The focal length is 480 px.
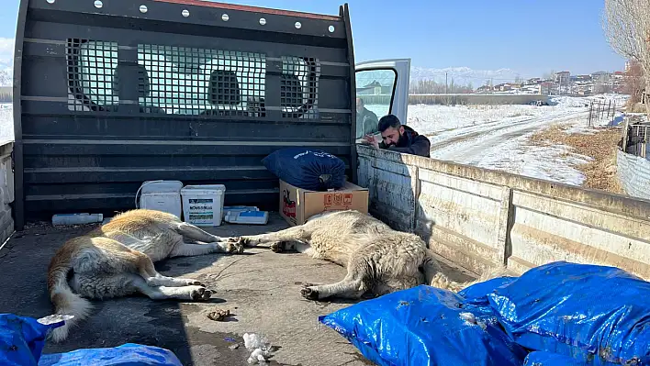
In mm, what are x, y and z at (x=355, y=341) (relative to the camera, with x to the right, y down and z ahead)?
(181, 935, 2816)

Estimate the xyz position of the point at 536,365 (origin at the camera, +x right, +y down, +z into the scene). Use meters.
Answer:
(0.97, 0.84, 2.19)

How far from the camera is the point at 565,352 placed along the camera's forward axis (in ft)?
7.13

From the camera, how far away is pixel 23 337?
1833 millimetres

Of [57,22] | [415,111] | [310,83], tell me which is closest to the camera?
[57,22]

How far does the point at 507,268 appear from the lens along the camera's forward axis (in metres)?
3.94

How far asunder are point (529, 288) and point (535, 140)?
90.8 ft

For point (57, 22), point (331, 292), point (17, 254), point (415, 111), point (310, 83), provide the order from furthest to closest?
1. point (415, 111)
2. point (310, 83)
3. point (57, 22)
4. point (17, 254)
5. point (331, 292)

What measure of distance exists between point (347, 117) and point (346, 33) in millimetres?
1164

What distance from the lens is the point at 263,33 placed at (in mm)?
6316

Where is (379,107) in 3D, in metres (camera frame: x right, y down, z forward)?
(0.96, -1.33, 8.44)

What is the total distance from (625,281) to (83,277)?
3536mm

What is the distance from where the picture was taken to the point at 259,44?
20.7ft

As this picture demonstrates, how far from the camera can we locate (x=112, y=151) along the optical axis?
229 inches

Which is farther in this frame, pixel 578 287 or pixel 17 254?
pixel 17 254

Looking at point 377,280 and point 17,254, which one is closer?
point 377,280

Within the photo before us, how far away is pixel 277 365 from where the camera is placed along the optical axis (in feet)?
8.93

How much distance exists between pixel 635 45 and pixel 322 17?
24563mm

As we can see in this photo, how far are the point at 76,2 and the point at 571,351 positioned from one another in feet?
19.6

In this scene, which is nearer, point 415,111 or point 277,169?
point 277,169

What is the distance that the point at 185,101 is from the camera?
241 inches

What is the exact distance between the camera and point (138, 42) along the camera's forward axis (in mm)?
5777

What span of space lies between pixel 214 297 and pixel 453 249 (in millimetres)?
2344
